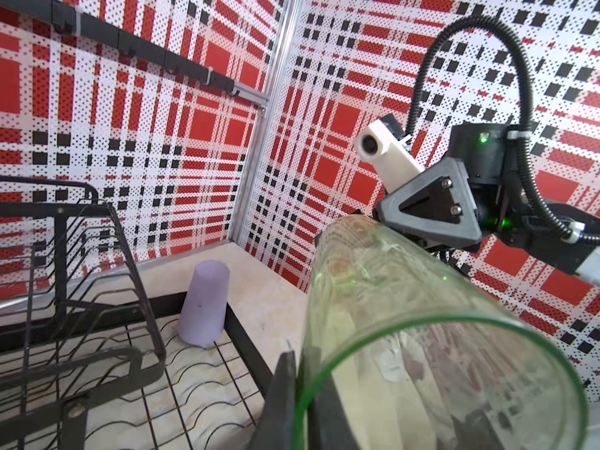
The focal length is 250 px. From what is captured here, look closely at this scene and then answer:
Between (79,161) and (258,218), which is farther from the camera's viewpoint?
(258,218)

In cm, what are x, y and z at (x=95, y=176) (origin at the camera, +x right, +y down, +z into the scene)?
(-41.5, -9.3, 51.2)

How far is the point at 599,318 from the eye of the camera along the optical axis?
515 millimetres

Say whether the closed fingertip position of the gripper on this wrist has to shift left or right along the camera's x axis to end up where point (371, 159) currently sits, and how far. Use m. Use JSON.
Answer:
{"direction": "right", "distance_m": 0.078}

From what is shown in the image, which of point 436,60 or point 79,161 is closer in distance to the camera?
point 79,161

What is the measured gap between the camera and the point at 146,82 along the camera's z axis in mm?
496

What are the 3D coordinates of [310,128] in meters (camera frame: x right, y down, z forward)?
(0.031, -0.268, 0.744)

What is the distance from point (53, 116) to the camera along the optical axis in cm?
41.3

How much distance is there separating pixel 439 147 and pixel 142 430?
0.74 metres

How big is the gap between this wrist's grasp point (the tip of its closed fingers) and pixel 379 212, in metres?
0.13

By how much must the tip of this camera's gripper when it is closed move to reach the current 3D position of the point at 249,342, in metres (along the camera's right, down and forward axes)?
(-0.095, 0.155, 0.375)

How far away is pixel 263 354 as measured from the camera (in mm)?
526

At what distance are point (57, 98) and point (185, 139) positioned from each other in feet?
0.81

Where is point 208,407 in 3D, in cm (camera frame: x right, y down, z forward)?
(-14.5, 27.0, 40.2)

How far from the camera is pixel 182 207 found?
2.378 ft

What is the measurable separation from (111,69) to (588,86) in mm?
870

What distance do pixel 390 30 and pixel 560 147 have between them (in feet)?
1.42

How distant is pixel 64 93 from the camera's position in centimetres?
40.9

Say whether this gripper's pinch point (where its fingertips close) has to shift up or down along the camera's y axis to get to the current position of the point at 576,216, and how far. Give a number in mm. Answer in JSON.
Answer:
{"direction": "up", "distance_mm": 58}

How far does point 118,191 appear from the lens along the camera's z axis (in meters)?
0.56

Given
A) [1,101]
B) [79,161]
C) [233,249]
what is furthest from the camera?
[233,249]

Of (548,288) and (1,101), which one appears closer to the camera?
(1,101)

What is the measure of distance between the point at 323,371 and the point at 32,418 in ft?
0.61

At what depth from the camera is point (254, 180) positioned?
87.2cm

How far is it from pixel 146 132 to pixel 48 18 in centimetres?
22.7

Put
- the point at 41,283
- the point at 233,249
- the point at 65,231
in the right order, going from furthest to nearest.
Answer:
the point at 233,249 → the point at 41,283 → the point at 65,231

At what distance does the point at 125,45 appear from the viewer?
404 millimetres
